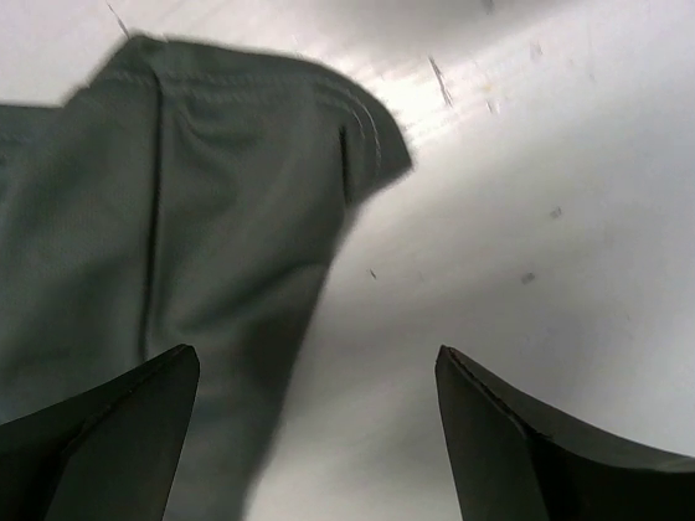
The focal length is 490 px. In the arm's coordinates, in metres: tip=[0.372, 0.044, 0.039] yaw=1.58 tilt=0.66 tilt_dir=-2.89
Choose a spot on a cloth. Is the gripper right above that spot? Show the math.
Cloth: at (128, 222)
Where the gripper would land: (334, 332)
Gap right in the image ≈ -0.064 m
Gap up in the image ≈ 0.040 m
Image right, in the arm's axes = (cos(yaw), sin(yaw)) = (cos(1.58), sin(1.58)) = (-0.009, 1.000)
Image up, in the arm's axes = (-sin(yaw), cos(yaw)) = (-1.000, -0.009)
Move = gap right × image right + gap up × image up = -0.064 × (-0.009, 1.000) + 0.040 × (-1.000, -0.009) = (-0.039, -0.064) m
Target = tip + move = (0.372, 0.044) + (-0.039, -0.064) = (0.333, -0.020) m
Distance to move = √((-0.039)² + (-0.064)²) = 0.075 m
Lined up (within 0.02 m)? 0.075 ≥ 0.02, so no
